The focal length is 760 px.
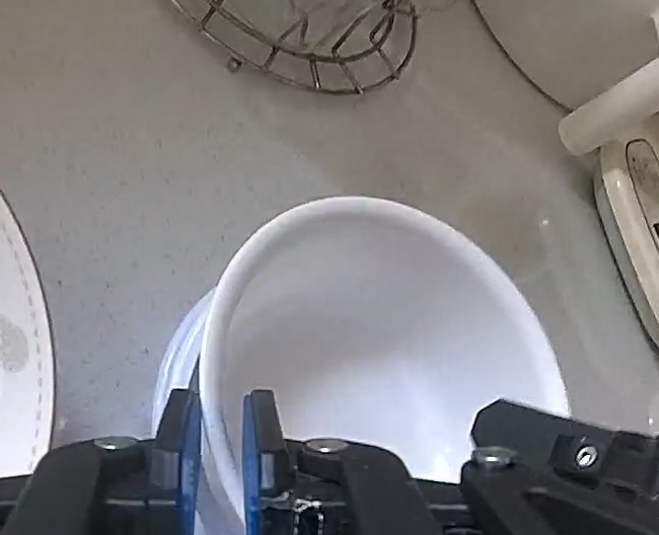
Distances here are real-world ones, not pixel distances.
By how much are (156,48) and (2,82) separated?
73mm

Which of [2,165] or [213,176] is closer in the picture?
[2,165]

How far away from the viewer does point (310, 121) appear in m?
0.346

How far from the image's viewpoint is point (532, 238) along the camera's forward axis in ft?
1.354

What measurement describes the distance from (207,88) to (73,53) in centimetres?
6.0

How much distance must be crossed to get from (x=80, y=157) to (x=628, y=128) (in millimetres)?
304

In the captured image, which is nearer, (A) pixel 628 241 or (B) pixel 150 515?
(B) pixel 150 515

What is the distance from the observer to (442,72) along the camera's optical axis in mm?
419

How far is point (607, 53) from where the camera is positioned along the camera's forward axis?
1.393ft

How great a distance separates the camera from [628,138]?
0.452 metres

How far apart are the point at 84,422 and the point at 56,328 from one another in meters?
0.033

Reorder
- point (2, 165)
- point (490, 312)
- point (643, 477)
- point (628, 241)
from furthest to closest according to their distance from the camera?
point (628, 241) → point (2, 165) → point (490, 312) → point (643, 477)

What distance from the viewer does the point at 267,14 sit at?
0.339 metres

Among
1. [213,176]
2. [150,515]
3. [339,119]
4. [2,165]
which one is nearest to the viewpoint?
[150,515]

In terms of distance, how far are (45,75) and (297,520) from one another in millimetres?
224

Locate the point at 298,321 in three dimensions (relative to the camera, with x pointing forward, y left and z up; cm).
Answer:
(21.6, 0.9, -1.5)

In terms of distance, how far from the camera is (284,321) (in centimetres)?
21.2

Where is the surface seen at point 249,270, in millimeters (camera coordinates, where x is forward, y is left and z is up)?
(183, 19, -1)

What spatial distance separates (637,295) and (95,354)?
325 millimetres

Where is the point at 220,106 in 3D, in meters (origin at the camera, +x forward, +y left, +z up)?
(0.320, 0.046, 0.069)

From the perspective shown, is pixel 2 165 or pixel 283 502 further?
pixel 2 165

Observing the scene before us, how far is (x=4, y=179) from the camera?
250 millimetres

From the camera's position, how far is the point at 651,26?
397mm
